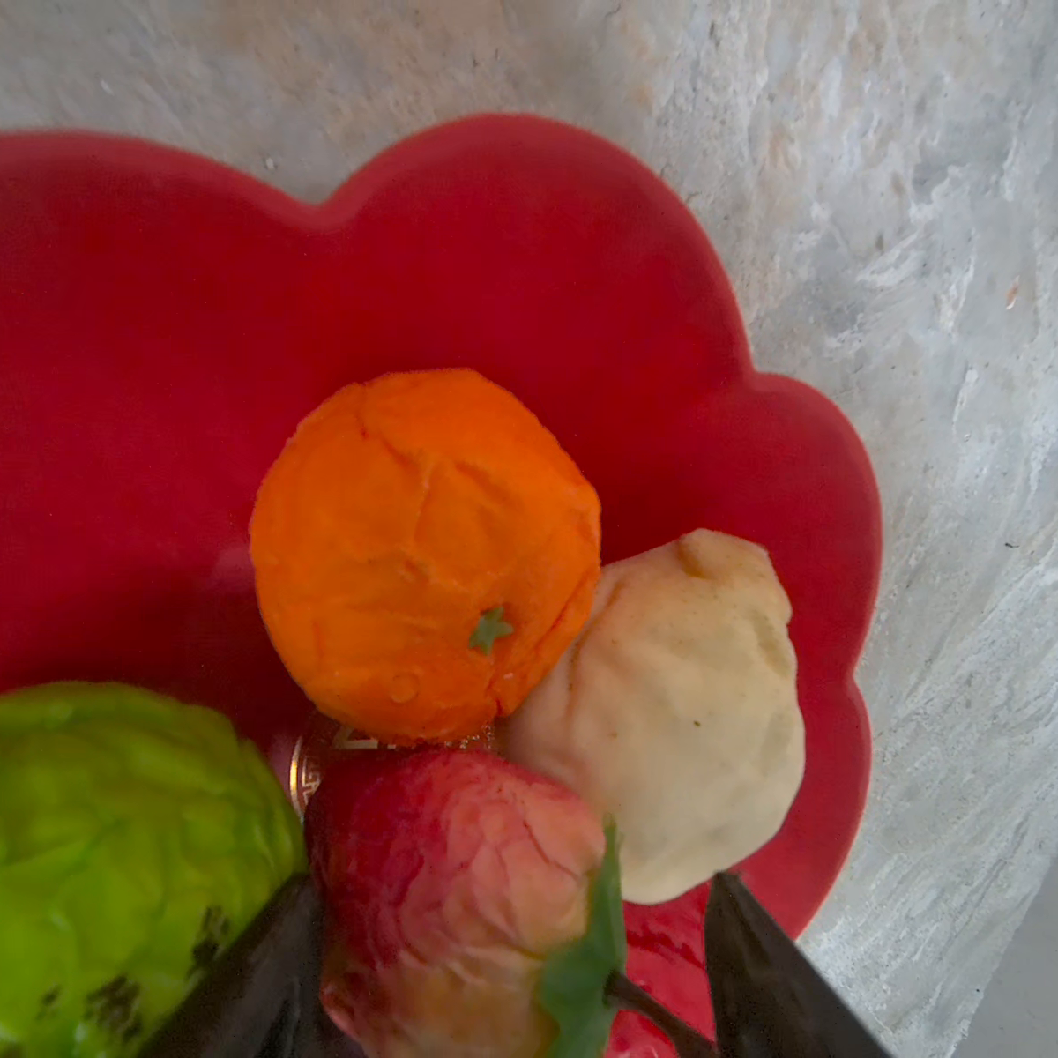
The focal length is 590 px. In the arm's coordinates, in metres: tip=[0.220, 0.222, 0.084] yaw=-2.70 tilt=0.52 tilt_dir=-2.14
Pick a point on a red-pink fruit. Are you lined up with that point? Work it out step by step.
Red-pink fruit: at (452, 846)
Going straight down, the gripper lands at: (517, 894)
Error right in the image ≈ -0.011 m
Error up in the image ≈ 0.011 m
Image right, in the arm's axes = (cos(yaw), sin(yaw)) = (cos(-2.70), sin(-2.70)) = (-0.904, -0.427)
Image up, in the arm's axes = (-sin(yaw), cos(yaw)) = (0.427, -0.904)
Move = error right · image right + error up · image up = -0.011 · (-0.904, -0.427) + 0.011 · (0.427, -0.904) = (0.015, -0.005) m
Target = tip + move = (0.220, 0.222) + (0.015, -0.005) = (0.235, 0.217) m
Length of the move = √(0.015² + (-0.005)²) = 0.016 m
Lined up (within 0.02 m)? 0.016 < 0.02, so yes
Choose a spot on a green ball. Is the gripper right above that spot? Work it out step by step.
Green ball: at (47, 868)
Going straight down, the gripper lands at: (517, 894)
Error right in the image ≈ -0.060 m
Error up in the image ≈ 0.021 m
Image right, in the arm's axes = (cos(yaw), sin(yaw)) = (cos(-2.70), sin(-2.70)) = (-0.904, -0.427)
Image up, in the arm's axes = (-sin(yaw), cos(yaw)) = (0.427, -0.904)
Move = error right · image right + error up · image up = -0.060 · (-0.904, -0.427) + 0.021 · (0.427, -0.904) = (0.063, 0.007) m
Target = tip + move = (0.220, 0.222) + (0.063, 0.007) = (0.283, 0.229) m
Length of the move = √(0.063² + 0.007²) = 0.063 m
Lined up (within 0.02 m)? 0.063 ≥ 0.02, so no
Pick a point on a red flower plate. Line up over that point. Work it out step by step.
Red flower plate: at (18, 354)
Going straight down, the gripper lands at: (517, 894)
Error right in the image ≈ -0.064 m
Error up in the image ≈ 0.078 m
Image right, in the arm's axes = (cos(yaw), sin(yaw)) = (cos(-2.70), sin(-2.70)) = (-0.904, -0.427)
Image up, in the arm's axes = (-sin(yaw), cos(yaw)) = (0.427, -0.904)
Move = error right · image right + error up · image up = -0.064 · (-0.904, -0.427) + 0.078 · (0.427, -0.904) = (0.091, -0.043) m
Target = tip + move = (0.220, 0.222) + (0.091, -0.043) = (0.311, 0.179) m
Length of the move = √(0.091² + (-0.043)²) = 0.101 m
Already lined up (within 0.02 m)? 0.101 ≥ 0.02, so no
